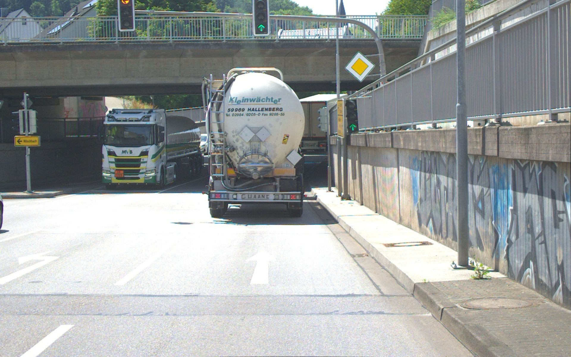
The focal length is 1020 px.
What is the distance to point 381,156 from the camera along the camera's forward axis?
26811mm

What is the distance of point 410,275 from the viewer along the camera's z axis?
502 inches

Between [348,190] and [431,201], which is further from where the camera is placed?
[348,190]

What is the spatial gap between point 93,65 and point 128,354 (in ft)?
132

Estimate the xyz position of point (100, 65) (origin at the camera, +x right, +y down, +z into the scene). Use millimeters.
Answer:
(-8513, -5061, 47320)

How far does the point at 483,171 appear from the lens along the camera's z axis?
13290mm

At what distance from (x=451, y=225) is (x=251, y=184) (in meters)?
9.76

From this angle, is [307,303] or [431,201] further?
[431,201]

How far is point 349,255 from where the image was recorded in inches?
655

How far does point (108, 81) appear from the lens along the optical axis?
156 ft

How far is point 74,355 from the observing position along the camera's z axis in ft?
26.5

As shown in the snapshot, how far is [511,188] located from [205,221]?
14819mm

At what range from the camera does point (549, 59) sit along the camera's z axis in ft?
33.5

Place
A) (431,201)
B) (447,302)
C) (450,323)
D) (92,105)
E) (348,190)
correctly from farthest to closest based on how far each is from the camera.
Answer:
(92,105)
(348,190)
(431,201)
(447,302)
(450,323)

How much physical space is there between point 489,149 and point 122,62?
3687 cm

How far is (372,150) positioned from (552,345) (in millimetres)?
21344

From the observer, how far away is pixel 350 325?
9646mm

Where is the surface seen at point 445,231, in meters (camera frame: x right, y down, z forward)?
(2.64, 0.93, 16.64)

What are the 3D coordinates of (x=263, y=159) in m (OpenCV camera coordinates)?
(-0.50, -0.36, 24.77)

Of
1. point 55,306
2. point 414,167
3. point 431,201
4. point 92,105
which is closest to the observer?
point 55,306

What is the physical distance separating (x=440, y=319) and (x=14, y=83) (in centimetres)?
3978

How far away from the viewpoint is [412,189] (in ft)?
68.1

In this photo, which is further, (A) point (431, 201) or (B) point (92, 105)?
(B) point (92, 105)
